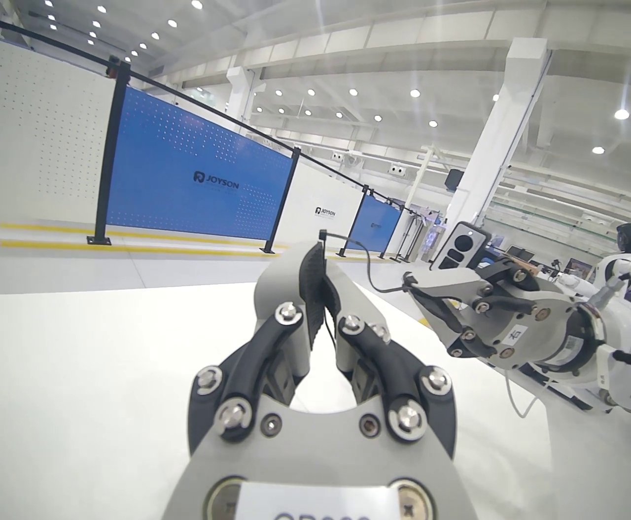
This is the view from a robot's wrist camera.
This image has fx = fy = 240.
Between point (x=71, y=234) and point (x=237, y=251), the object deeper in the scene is point (x=237, y=251).
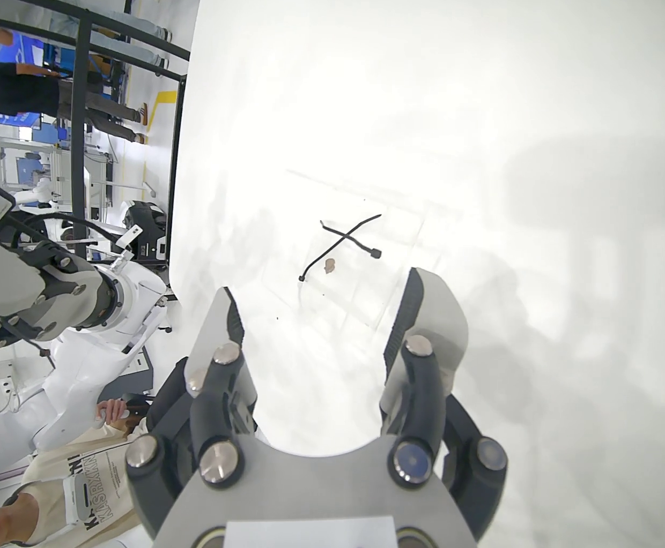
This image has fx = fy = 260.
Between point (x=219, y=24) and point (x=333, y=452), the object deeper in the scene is point (x=219, y=24).
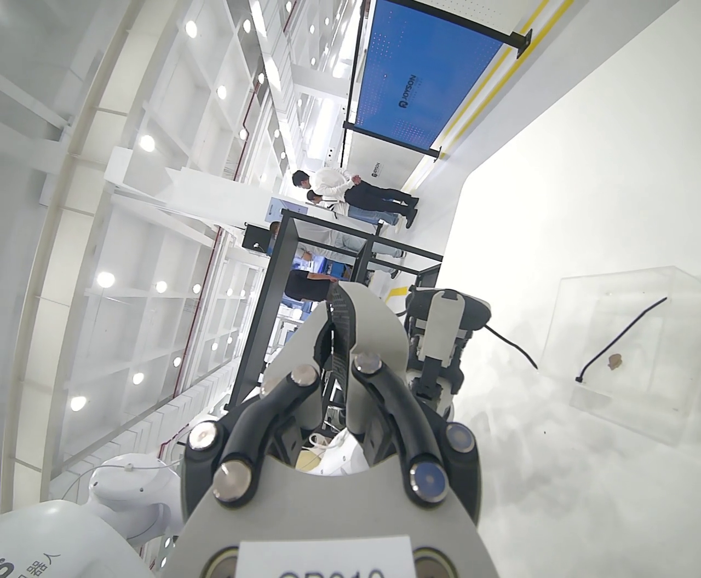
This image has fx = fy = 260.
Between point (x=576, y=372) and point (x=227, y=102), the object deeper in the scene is point (x=227, y=102).
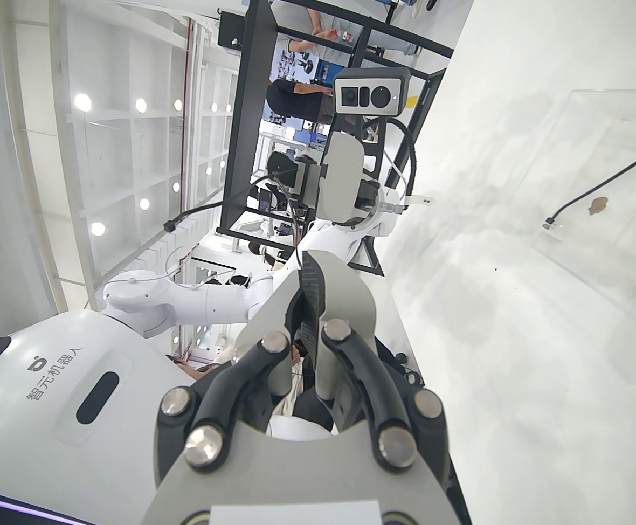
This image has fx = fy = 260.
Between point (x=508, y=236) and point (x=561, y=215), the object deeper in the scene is point (x=508, y=236).
